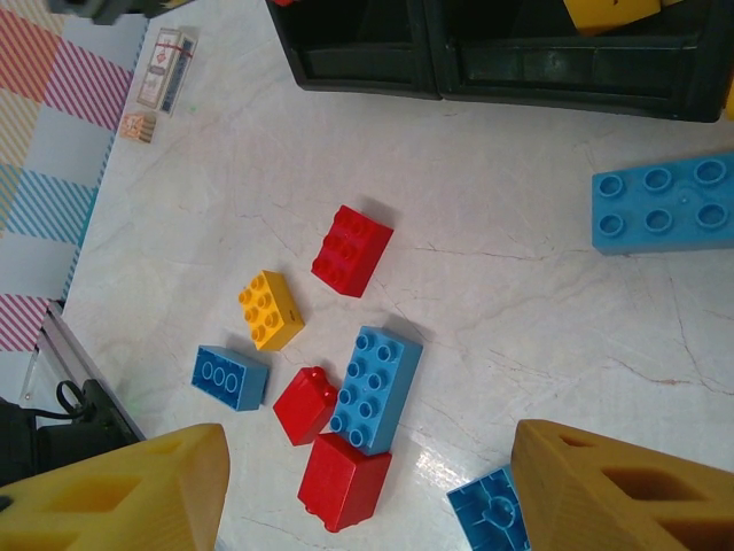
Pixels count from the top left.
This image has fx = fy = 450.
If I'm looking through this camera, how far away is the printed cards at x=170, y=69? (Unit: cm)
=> about 48.0 cm
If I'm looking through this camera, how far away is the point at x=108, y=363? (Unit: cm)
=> about 50.3 cm
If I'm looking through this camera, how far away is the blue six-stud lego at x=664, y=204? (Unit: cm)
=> about 17.1 cm
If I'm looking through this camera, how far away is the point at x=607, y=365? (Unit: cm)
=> about 19.2 cm
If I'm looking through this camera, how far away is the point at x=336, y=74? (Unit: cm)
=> about 28.2 cm
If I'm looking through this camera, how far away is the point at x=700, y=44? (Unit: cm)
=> about 14.8 cm
